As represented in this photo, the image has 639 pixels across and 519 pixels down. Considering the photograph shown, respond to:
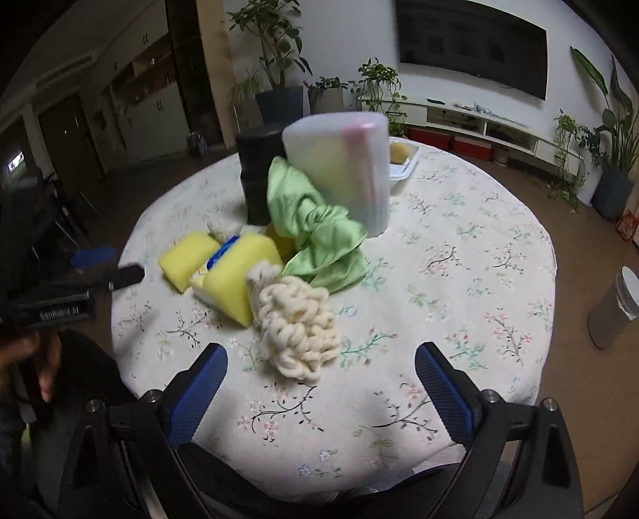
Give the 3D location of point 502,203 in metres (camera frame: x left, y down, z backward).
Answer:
(-0.290, -0.118, -0.299)

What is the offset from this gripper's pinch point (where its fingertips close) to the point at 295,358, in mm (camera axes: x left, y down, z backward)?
(16, 13, -14)

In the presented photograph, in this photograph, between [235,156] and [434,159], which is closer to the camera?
[434,159]

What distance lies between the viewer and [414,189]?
33.3 centimetres

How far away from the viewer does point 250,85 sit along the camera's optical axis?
166.0 centimetres

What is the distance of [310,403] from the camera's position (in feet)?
0.49

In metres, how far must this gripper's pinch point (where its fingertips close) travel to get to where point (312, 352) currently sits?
0.02

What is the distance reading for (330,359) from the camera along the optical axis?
16.2cm

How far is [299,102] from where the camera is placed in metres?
1.74

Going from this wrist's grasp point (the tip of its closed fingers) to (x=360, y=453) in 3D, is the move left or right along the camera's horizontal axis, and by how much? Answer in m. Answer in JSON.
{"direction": "right", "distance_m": 0.024}

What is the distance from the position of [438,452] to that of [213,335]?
198 millimetres

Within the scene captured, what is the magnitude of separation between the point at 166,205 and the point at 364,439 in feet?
1.58

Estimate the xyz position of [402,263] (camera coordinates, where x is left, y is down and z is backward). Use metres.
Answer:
(-0.081, -0.013, -0.232)

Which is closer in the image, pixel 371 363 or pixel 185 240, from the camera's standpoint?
pixel 371 363

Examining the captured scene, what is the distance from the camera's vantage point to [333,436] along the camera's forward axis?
0.13m

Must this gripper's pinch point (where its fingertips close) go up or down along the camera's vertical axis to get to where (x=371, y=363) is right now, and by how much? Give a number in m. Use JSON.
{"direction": "down", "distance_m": 0.026}

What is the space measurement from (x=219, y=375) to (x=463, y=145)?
219.6 cm

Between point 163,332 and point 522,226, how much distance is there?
1.520ft

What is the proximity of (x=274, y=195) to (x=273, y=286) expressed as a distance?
101 mm

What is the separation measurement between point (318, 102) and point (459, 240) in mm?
1857

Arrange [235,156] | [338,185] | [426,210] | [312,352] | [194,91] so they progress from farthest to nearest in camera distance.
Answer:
[194,91] → [235,156] → [426,210] → [338,185] → [312,352]

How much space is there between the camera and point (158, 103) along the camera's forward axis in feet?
6.18

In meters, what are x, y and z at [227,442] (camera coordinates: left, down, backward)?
(0.064, 0.113, -0.131)

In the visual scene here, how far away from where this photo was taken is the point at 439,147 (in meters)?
1.65

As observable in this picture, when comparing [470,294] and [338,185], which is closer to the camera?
[470,294]

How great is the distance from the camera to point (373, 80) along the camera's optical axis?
1361 millimetres

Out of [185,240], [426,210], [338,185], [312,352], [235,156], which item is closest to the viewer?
[312,352]
